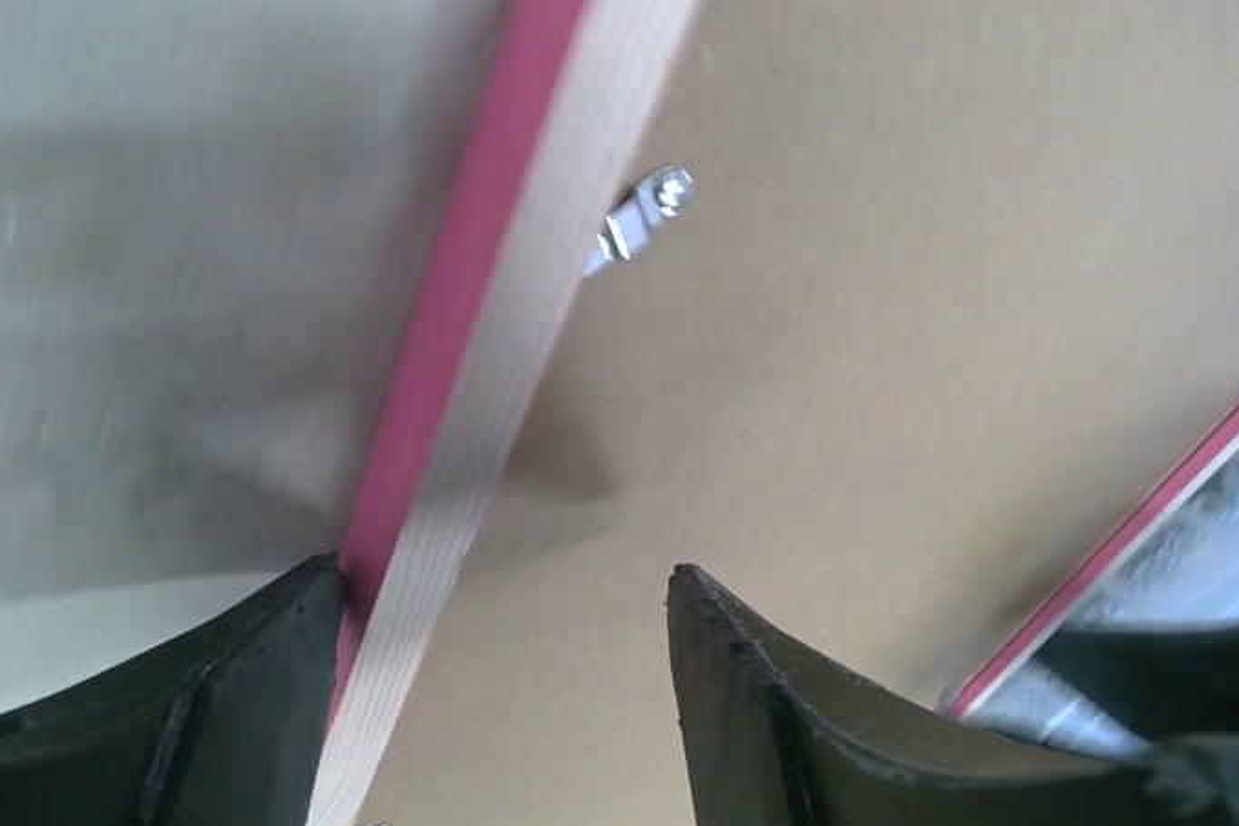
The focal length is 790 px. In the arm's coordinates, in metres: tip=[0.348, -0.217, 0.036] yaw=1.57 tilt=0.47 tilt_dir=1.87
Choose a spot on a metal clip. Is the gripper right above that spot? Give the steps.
Metal clip: pixel (660, 196)
Where the gripper would land: (476, 518)
Error right in the picture ~ 0.035 m
Error up in the picture ~ 0.062 m
Picture right, in the arm's axes = (cos(yaw), sin(yaw)) = (cos(1.57), sin(1.57)) = (0.001, 1.000)
Picture up, in the arm's axes = (-sin(yaw), cos(yaw)) = (-1.000, 0.001)
Move = error right * picture right + error up * picture up = 0.035 * (0.001, 1.000) + 0.062 * (-1.000, 0.001) = (-0.062, 0.035) m
Target = tip + move = (0.348, -0.217) + (-0.062, 0.035) = (0.286, -0.182) m
Distance to move = sqrt((-0.062)**2 + 0.035**2) = 0.071 m
Lined up (within 0.02 m)? 0.071 >= 0.02, so no
